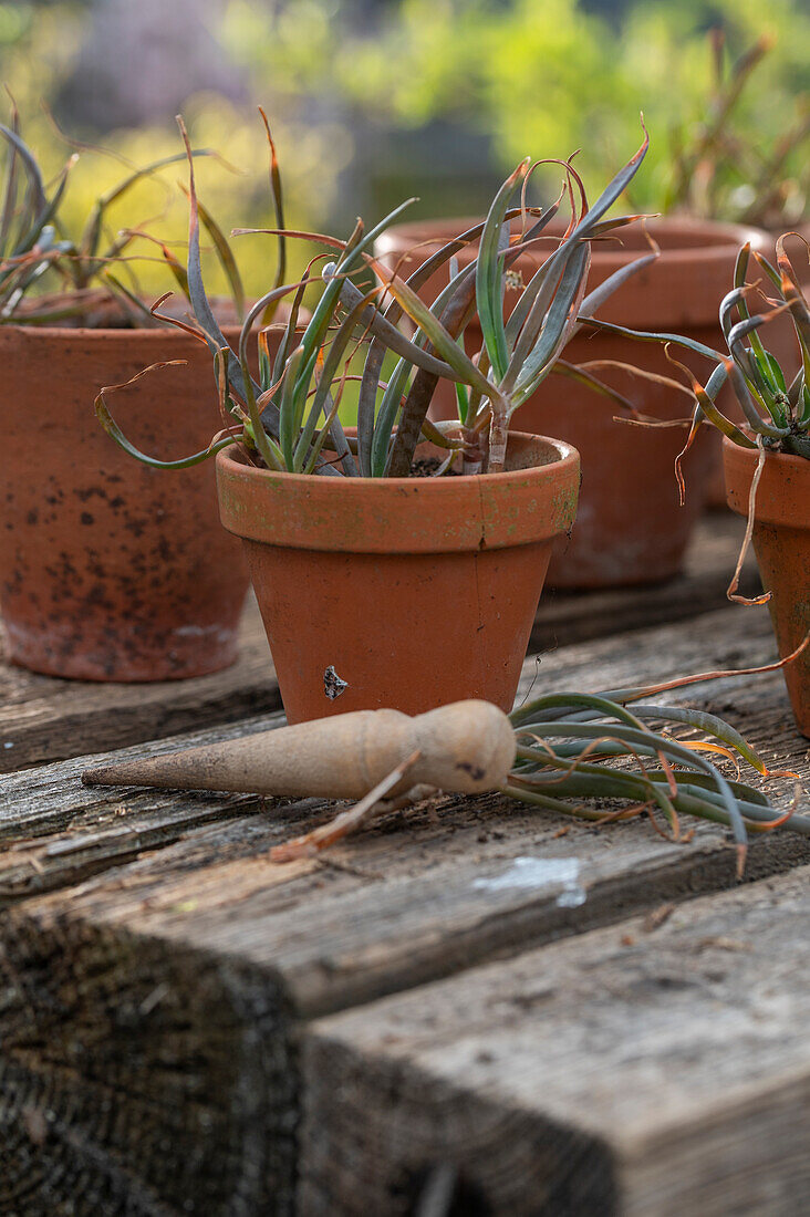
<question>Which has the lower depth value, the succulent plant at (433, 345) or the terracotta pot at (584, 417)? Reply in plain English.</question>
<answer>From the camera's viewpoint, the closer of the succulent plant at (433, 345) and the terracotta pot at (584, 417) is the succulent plant.</answer>
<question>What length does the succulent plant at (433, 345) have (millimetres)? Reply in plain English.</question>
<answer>The true length of the succulent plant at (433, 345), not its pixel size, is 155 millimetres.</answer>
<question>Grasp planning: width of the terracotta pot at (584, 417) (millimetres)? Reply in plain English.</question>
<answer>To fit around the terracotta pot at (584, 417), the fingers should spread 127 millimetres.</answer>
